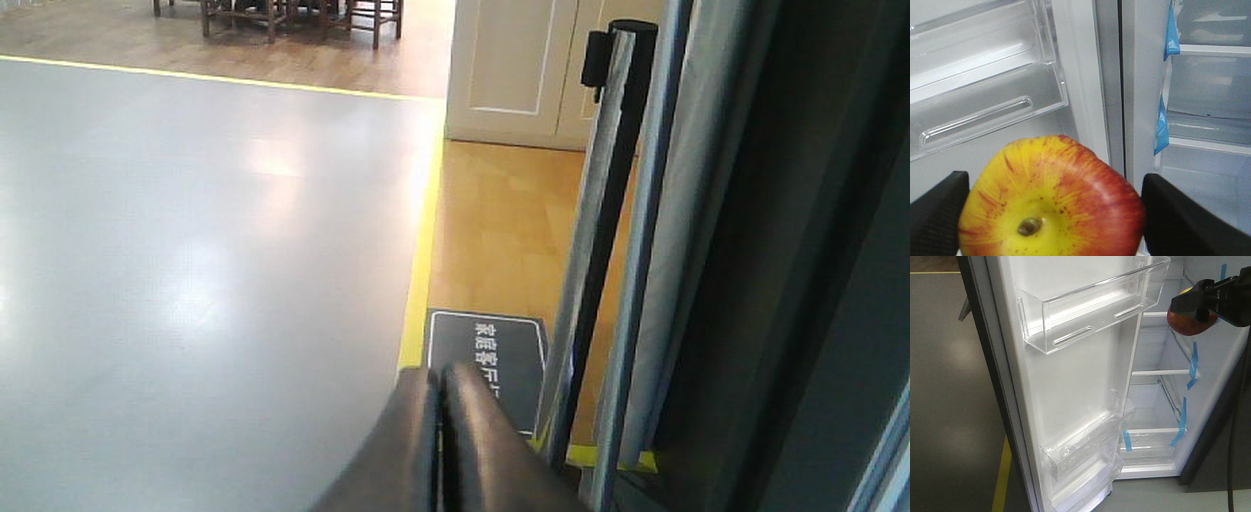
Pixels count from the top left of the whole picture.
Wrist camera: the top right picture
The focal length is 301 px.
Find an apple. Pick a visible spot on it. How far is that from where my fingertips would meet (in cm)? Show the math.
Where the fingertips would meet: pixel (1058, 195), depth: about 12.0 cm
Apple: pixel (1052, 208), depth: about 9.5 cm
Ahead = object depth - fingertip depth = 9.5 - 12.0 = -2.5 cm
Right of the fingertips: about -0.2 cm
Down from the fingertips: about -0.2 cm
Straight-line distance = sqrt(ahead^2 + right^2 + down^2) = sqrt((-2.5)^2 + (-0.2)^2 + (-0.2)^2) = 2.5 cm
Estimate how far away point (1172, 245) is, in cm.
9.4
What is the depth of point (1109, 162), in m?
0.378
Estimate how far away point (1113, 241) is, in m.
0.091
